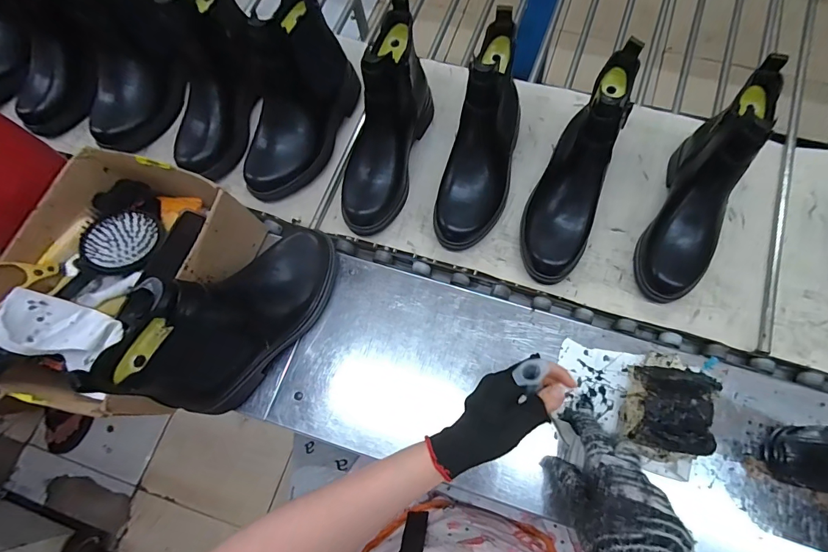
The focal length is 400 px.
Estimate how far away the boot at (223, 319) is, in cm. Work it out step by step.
Opposite edges: (76, 380), (330, 296)
Real size ≈ 29.4 cm
Apparent size = √((330 − 76)² + (380 − 296)²) = 268 px
Distance from the camera = focal length × real size / apparent size = 400 × 29.4 / 268 = 43.9 cm
